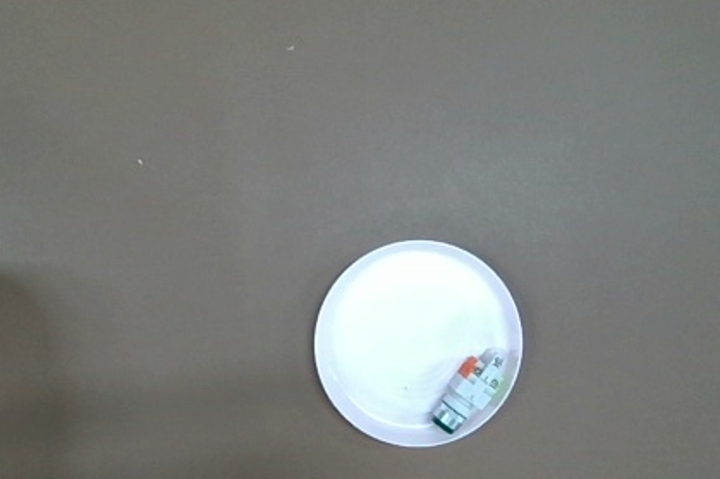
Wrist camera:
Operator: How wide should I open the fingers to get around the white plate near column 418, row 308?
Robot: My estimate is 185 mm.
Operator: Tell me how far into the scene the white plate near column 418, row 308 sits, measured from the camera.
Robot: About 601 mm.
